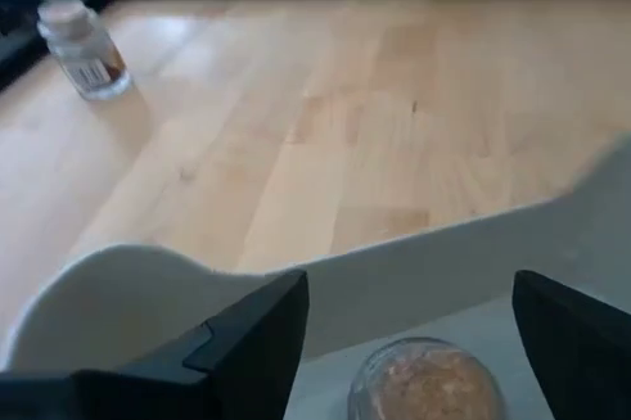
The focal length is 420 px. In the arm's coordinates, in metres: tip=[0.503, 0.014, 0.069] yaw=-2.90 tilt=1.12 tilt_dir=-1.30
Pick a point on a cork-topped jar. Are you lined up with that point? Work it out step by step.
Cork-topped jar: pixel (72, 30)
Where the gripper would land if it went straight down: (409, 399)
Gap right in the picture ~ -0.221 m
Gap up in the picture ~ 0.234 m
Picture right, in the arm's axes = (cos(yaw), sin(yaw)) = (cos(-2.90), sin(-2.90)) = (-0.971, -0.239)
Picture up, in the arm's axes = (-sin(yaw), cos(yaw)) = (0.239, -0.971)
Move = gap right * picture right + gap up * picture up = -0.221 * (-0.971, -0.239) + 0.234 * (0.239, -0.971) = (0.271, -0.174) m
New position = tip + move = (0.503, 0.014) + (0.271, -0.174) = (0.774, -0.160) m
Distance to move = sqrt(0.271**2 + (-0.174)**2) = 0.322 m
Lined up (within 0.02 m)? 0.322 >= 0.02, so no
